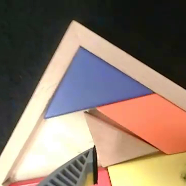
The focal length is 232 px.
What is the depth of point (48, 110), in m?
0.15
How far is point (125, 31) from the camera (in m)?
0.13
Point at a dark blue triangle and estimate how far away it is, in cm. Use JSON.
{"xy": [93, 84], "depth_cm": 13.9}
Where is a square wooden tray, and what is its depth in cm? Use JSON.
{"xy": [118, 57], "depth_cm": 13.1}
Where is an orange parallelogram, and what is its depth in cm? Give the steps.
Position in the image: (164, 123)
Endpoints: (152, 145), (175, 105)
Apparent span = √((175 - 152)² + (145 - 105)²) = 46 px
True span ≈ 2.7 cm
Depth = focal length × true span / apparent span = 232 × 2.7 / 46 = 13.6 cm
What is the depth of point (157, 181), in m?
0.14
